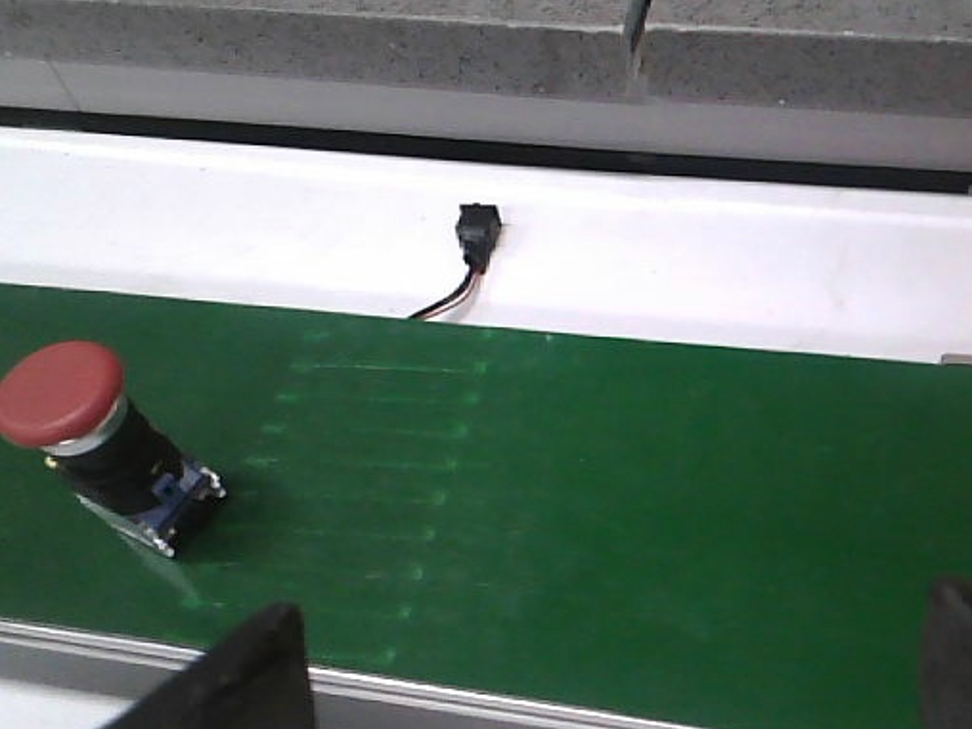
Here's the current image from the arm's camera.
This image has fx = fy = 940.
Relative to the gripper, how far over to the left or right is the red button near x=56, y=398, in cm? A rough figure will do.
16 centimetres left
fingertips to the red button near x=56, y=398, forward component along the gripper's axis only, in cm? A rough figure will do.
16 centimetres
